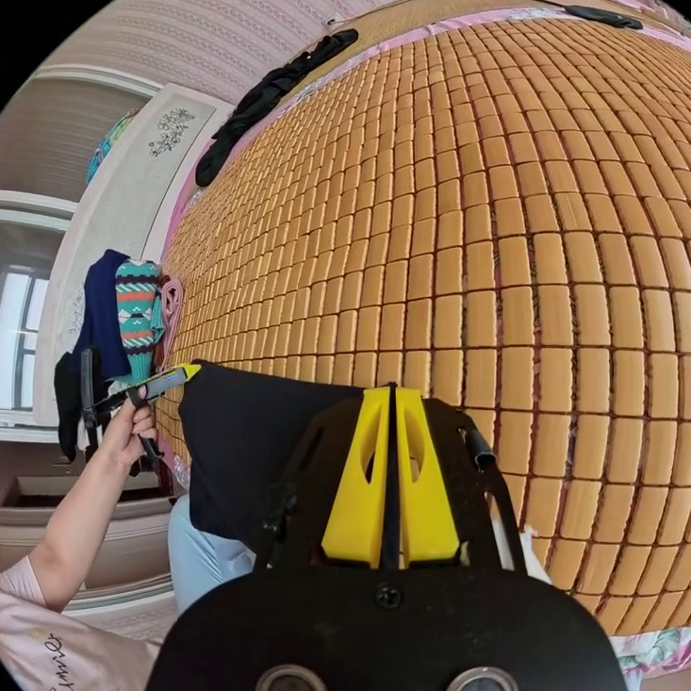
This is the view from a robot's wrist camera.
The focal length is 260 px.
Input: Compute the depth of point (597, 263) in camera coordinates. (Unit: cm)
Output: 11.0 cm
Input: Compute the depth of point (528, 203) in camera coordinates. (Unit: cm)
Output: 14.6 cm
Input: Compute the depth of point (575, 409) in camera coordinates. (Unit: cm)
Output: 10.6 cm
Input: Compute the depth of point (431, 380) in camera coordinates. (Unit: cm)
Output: 17.1 cm
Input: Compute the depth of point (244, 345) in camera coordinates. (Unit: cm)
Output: 34.6 cm
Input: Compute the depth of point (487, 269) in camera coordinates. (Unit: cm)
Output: 15.7 cm
